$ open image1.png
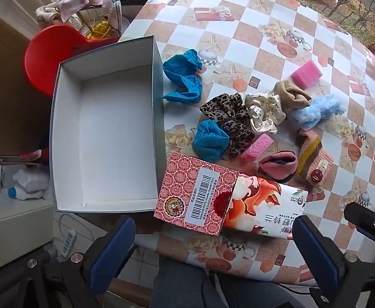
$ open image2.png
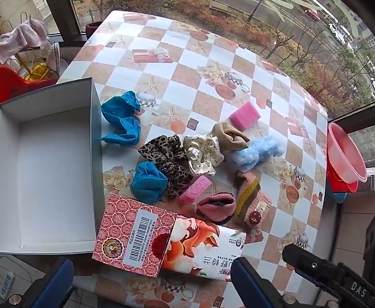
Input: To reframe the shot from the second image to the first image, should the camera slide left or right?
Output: left
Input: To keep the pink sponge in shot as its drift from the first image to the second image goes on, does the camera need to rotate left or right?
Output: left
